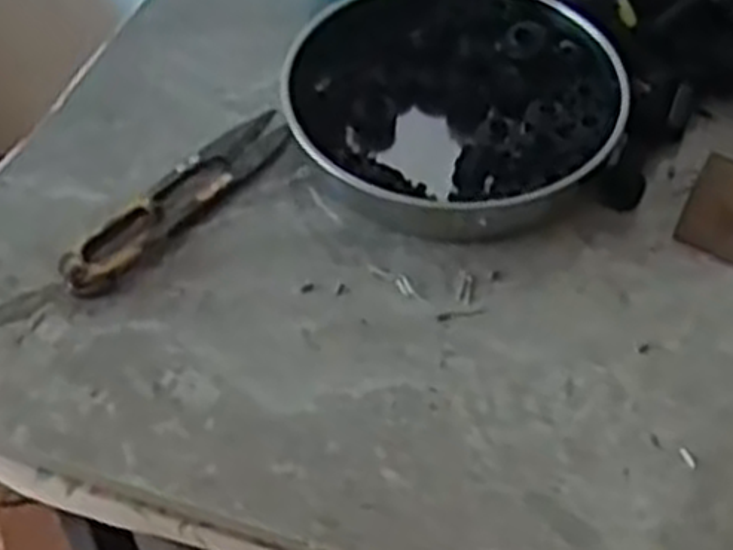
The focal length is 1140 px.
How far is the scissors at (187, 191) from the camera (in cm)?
44.7
